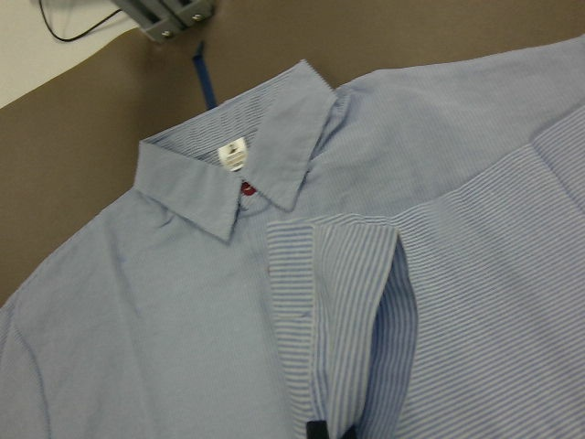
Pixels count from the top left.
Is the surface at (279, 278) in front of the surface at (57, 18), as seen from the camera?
yep
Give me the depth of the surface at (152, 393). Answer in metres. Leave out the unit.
0.344
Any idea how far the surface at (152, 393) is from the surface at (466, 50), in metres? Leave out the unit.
0.361
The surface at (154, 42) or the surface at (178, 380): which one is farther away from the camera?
surface at (154, 42)
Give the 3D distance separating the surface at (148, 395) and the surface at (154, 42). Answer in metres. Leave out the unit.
0.315
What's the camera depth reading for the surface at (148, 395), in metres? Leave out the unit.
0.346
